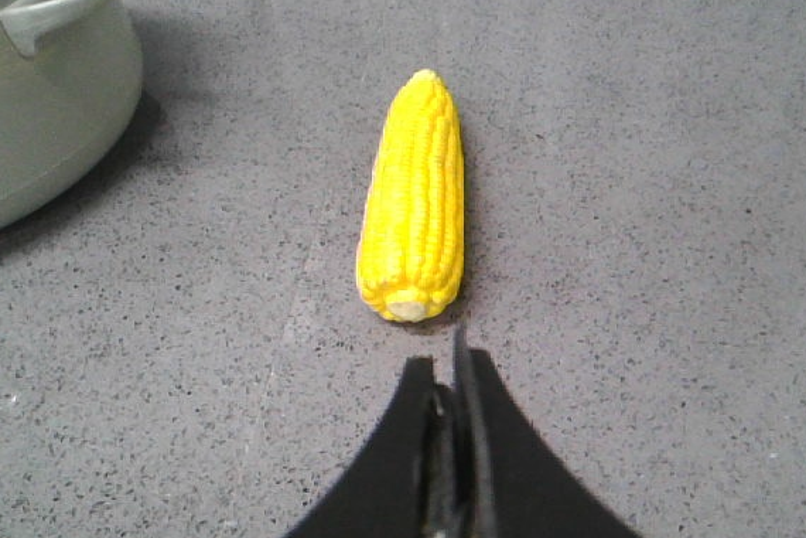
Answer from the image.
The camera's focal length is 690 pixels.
Is the corn left or right of the robot hand?
A) right
B) left
=> B)
What direction, left or right, puts the gripper in line with the pot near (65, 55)?
A) right
B) left
=> B)
How far from the camera would you say the corn is?
A) 67cm
B) 32cm
=> B)
What's the range from the camera to the pot?
A) 36cm
B) 98cm
C) 59cm
D) 21cm
=> A)
how far is the pot off the gripper line vertically in the hand cam
A) 2cm down
B) 2cm up
=> B)
